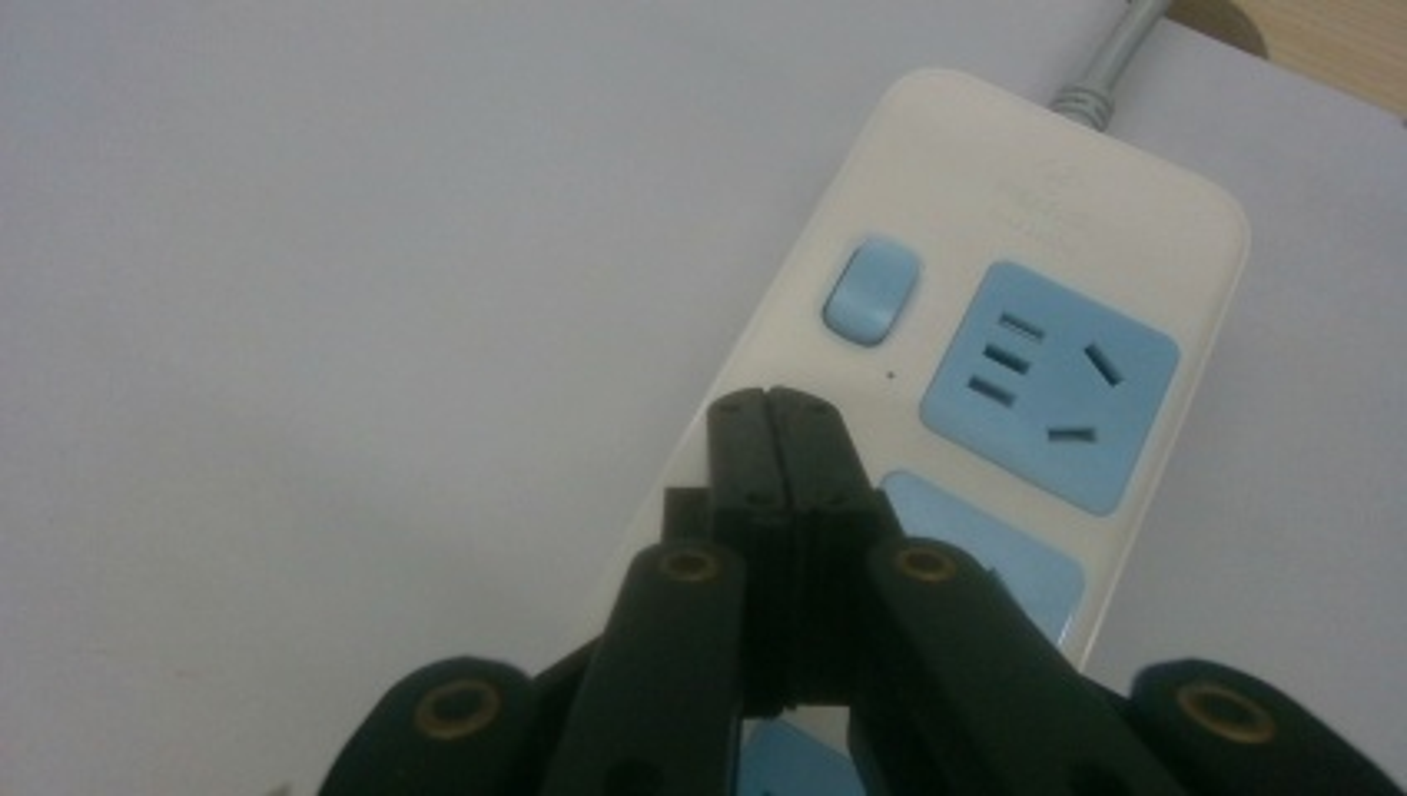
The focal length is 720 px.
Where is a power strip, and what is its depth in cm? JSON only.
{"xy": [993, 306], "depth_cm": 12.3}
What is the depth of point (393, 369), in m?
0.154
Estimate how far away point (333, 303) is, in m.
0.159
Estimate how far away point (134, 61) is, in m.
0.178
